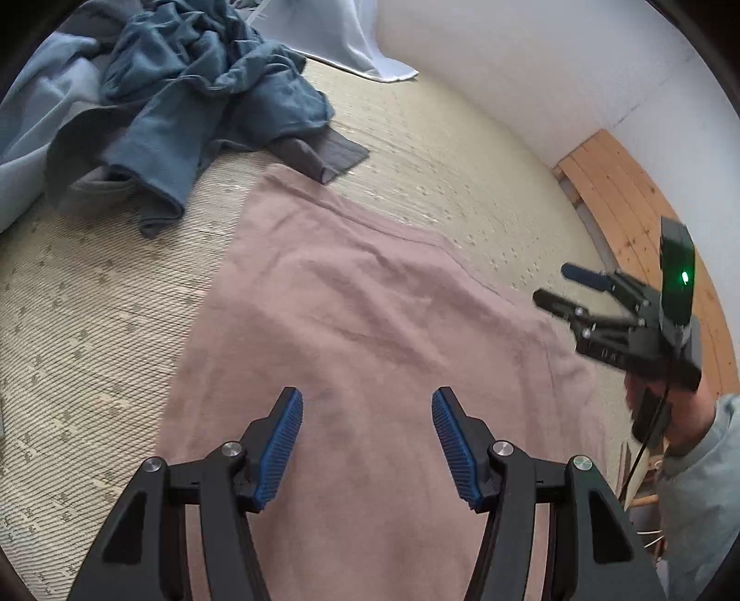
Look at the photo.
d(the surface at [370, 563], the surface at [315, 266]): 19.2 cm.
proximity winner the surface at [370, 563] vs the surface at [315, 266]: The surface at [370, 563].
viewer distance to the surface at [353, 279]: 19.3 cm.
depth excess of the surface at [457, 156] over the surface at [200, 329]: 28.7 cm.
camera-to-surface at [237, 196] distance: 18.0 cm.
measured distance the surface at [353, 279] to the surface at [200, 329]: 10.5 cm.
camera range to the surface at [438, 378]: 19.4 cm.
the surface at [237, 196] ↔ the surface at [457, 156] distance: 40.4 cm.
